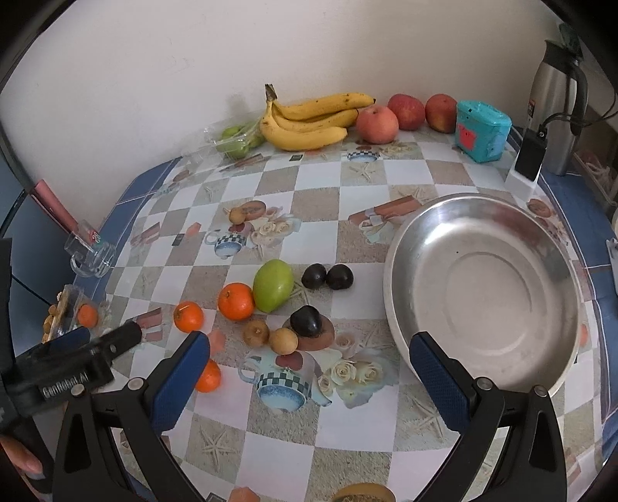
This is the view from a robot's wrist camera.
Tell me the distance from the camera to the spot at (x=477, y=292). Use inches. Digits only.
7.6
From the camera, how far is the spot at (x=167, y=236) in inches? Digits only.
14.3
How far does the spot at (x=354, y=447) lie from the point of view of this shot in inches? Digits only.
6.0
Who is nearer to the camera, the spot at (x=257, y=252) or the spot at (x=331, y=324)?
spot at (x=331, y=324)
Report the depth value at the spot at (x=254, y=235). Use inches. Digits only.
12.0
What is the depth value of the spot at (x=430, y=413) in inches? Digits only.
5.9
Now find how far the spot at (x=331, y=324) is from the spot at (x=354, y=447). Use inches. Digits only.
4.6
